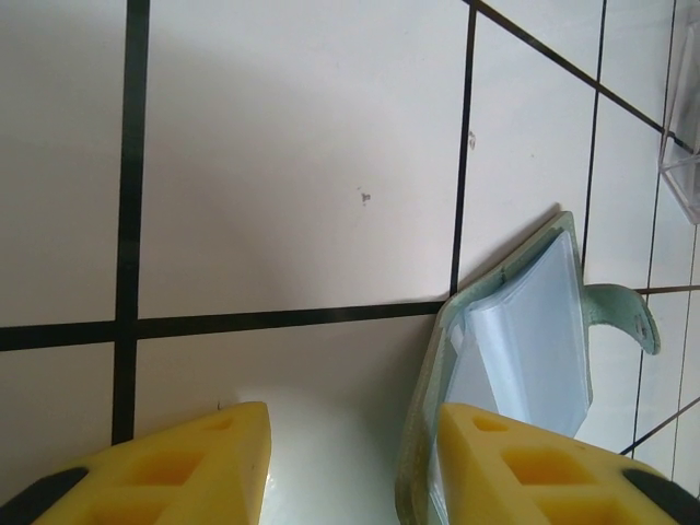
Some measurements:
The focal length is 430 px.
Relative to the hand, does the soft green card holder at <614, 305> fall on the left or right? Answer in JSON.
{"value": "right"}
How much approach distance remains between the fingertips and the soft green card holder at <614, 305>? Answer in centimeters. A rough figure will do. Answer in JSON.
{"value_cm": 10}
